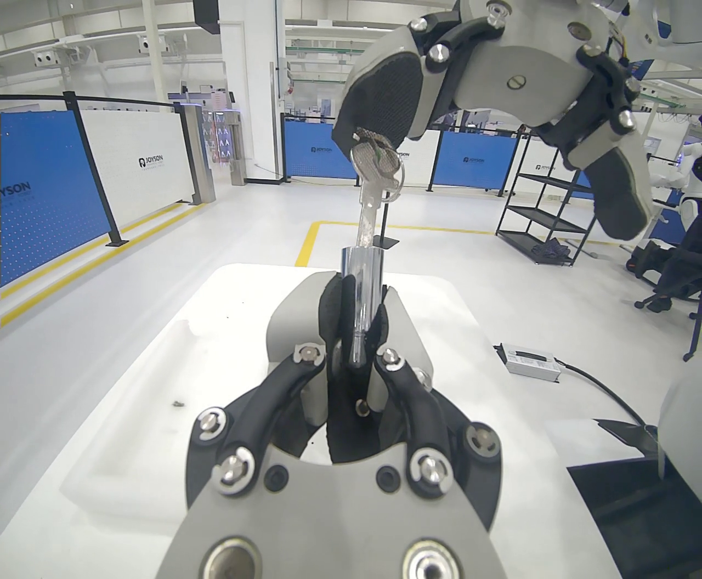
> Estimate, in the real 3D scene, the distance from the lock at [358, 285] to the silver key at [372, 181]. [inches]
Around 2 inches.
> Tell me if the lock at [358, 285] is nearer to the camera than 3 inches. (yes/no)
No
> How far away from the viewer does the silver key at [372, 181] sit? [inches]
About 5 inches from the camera.
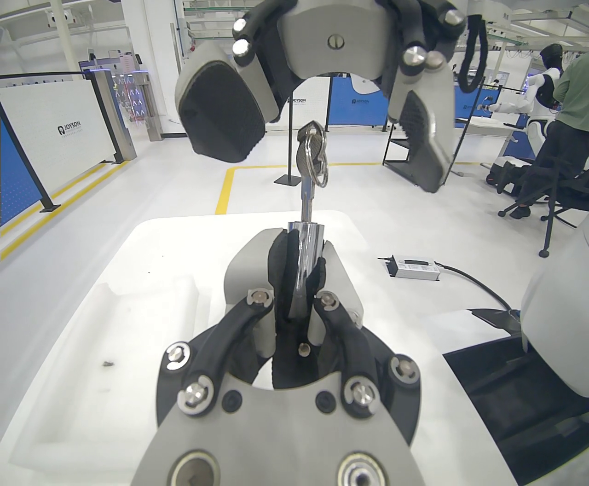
> Estimate, in the real 3D scene, the distance from the spot at [377, 434] to the slick-looking metal lock at [307, 232]. [inches]
Around 3 inches.
> Tell me if the slick-looking metal lock at [307, 232] is nearer to the camera than 3 inches. (yes/no)
No
> How far away from the viewer does the spot at [499, 445] sit? [inches]
About 18 inches from the camera.
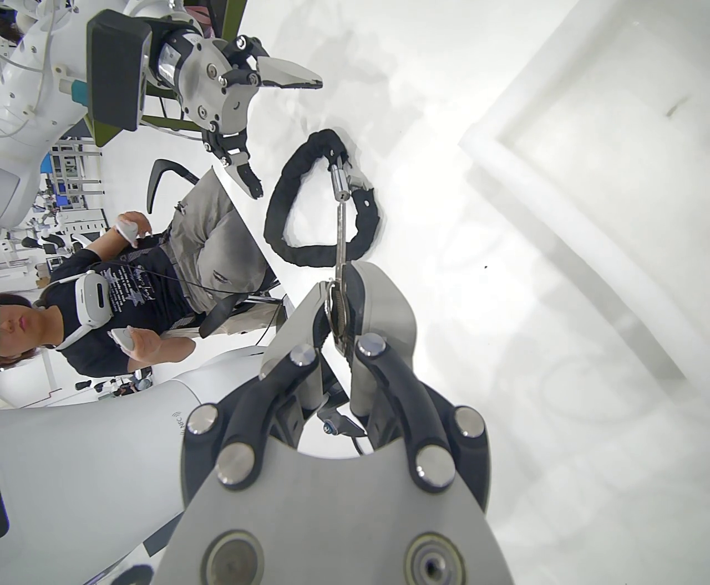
> Estimate, in the real 3D scene, the distance from the spot at [442, 154] to the spot at [323, 314]. [inches]
Around 9 inches.
> Tell me if the spot at [591, 450] is nearer to the camera than 20 inches. (yes/no)
Yes
> How far away from the viewer does the spot at [323, 314] sit? [inches]
About 4 inches from the camera.
